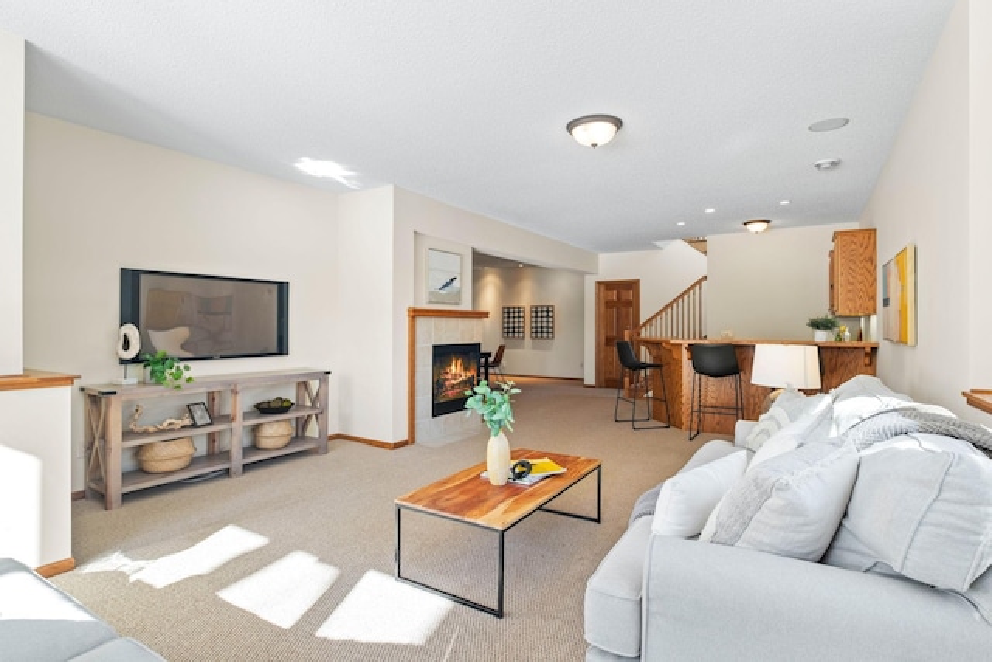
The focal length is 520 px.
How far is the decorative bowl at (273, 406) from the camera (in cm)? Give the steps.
Opposite edges: (253, 407), (294, 404)
True size ≈ 33.8 cm
Size in pixels = √((294 − 253)² + (407 − 404)²) = 41 px
Distance from the camera = focal length × true size / size in pixels = 520 × 33.8 / 41 = 428.7 cm
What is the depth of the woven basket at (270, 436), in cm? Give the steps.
Opposite edges: (252, 434), (293, 434)
True size ≈ 34.2 cm
Size in pixels = 293 − 252 = 41 px
Distance from the camera = focal length × true size / size in pixels = 520 × 34.2 / 41 = 433.8 cm
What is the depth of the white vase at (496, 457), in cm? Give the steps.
Opposite edges: (501, 429), (501, 486)
True size ≈ 26.9 cm
Size in pixels = 486 − 429 = 57 px
Distance from the camera = focal length × true size / size in pixels = 520 × 26.9 / 57 = 245.4 cm
